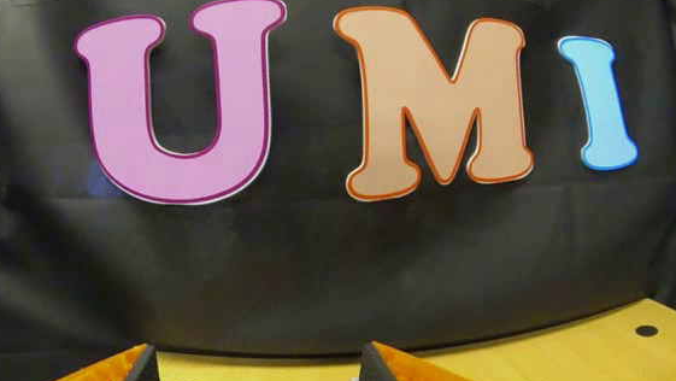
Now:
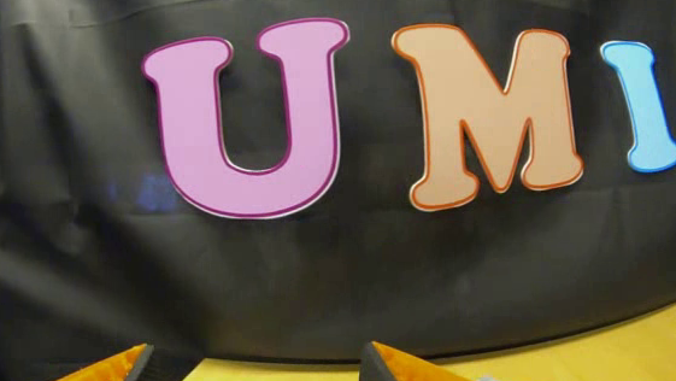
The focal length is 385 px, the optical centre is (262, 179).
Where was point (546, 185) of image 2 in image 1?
[493, 178]
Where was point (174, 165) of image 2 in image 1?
[102, 147]
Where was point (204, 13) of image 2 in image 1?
out of view
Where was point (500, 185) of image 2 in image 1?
[444, 176]
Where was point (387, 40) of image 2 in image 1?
[329, 22]
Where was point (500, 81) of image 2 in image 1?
[448, 69]
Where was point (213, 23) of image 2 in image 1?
[151, 1]
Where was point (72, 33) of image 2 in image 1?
[10, 11]
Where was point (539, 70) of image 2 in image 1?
[490, 60]
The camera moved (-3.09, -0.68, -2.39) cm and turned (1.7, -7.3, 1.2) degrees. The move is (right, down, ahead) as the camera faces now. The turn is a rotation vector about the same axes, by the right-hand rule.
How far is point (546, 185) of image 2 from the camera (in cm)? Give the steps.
Match in image 1: (493, 178)
Lens distortion: too large to triangulate
Estimated depth ≈ 49.4 cm
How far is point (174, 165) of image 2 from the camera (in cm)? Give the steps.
Match in image 1: (102, 147)
Lens distortion: too large to triangulate
Estimated depth ≈ 56.7 cm
